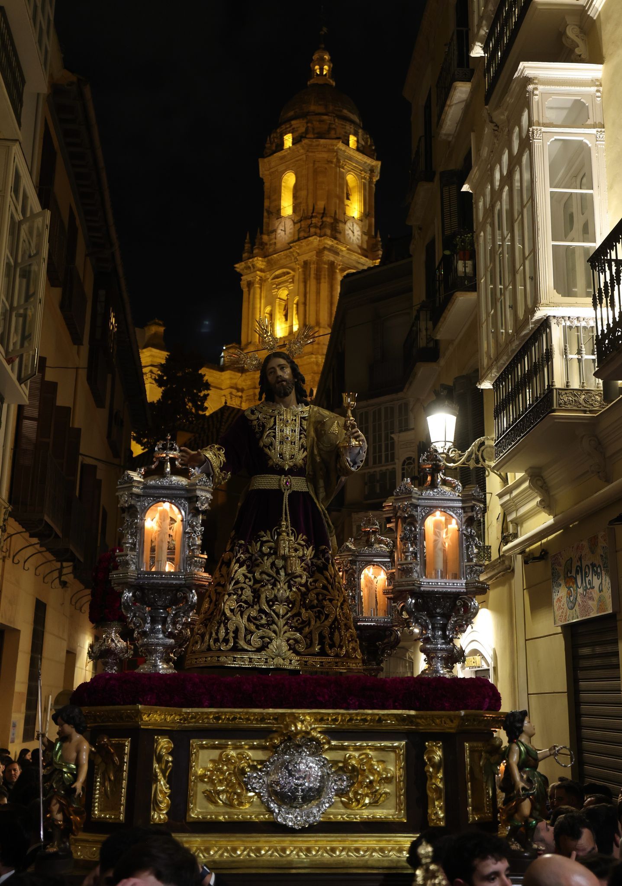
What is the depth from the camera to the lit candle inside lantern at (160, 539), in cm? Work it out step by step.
Opposite edges: (162, 508), (160, 571)
Physical size across the line of sight ≈ 34.5 cm
Size in the image = √((162 - 160)² + (571 - 508)²) = 63 px
Focal length ≈ 1020 px
Distance = focal length · physical size / size in the image = 1020 · 34.5 / 63 = 558.6 cm
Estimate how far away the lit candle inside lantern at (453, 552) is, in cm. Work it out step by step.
Opposite edges: (452, 518), (453, 579)
Physical size across the line of sight ≈ 34.2 cm
Size in the image = √((453 - 452)² + (579 - 518)²) = 61 px
Distance = focal length · physical size / size in the image = 1020 · 34.2 / 61 = 571.9 cm
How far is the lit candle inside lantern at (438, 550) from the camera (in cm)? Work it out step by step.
Opposite edges: (438, 513), (438, 579)
Physical size across the line of sight ≈ 36.9 cm
Size in the image = 579 - 513 = 66 px
Distance = focal length · physical size / size in the image = 1020 · 36.9 / 66 = 570.3 cm
